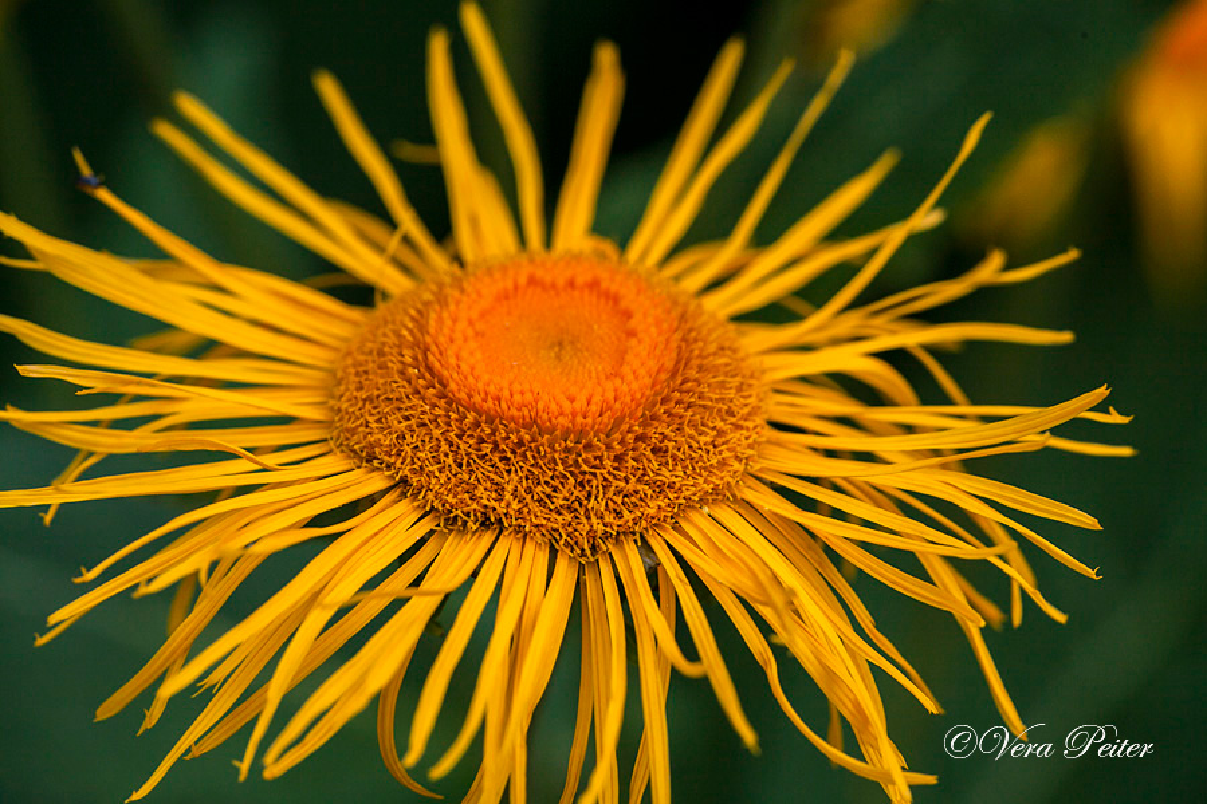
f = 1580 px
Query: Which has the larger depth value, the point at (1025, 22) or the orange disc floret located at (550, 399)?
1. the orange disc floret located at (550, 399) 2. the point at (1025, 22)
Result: 2. the point at (1025, 22)
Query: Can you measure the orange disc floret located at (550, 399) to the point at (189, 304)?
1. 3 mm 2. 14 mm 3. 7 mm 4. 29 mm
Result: 4. 29 mm
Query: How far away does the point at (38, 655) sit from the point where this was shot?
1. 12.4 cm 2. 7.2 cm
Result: 1. 12.4 cm
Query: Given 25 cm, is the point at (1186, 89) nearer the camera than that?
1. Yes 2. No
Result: 1. Yes
